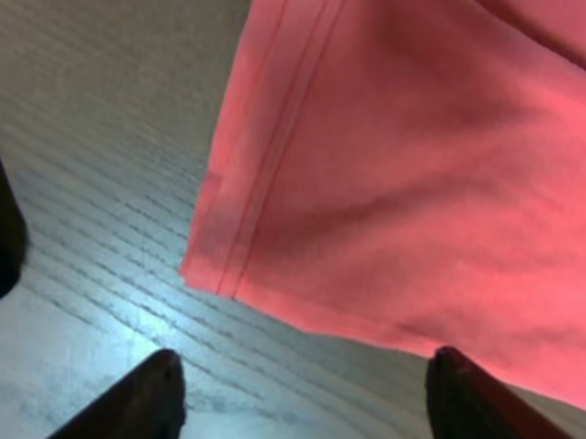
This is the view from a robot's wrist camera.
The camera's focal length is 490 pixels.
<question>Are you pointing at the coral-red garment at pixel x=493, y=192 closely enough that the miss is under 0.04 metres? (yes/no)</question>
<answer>no</answer>
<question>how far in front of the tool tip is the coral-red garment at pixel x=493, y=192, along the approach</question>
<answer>11.2 centimetres</answer>
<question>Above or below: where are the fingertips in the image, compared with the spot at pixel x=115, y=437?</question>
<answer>above</answer>
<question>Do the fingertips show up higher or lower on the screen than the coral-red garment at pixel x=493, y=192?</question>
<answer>lower</answer>
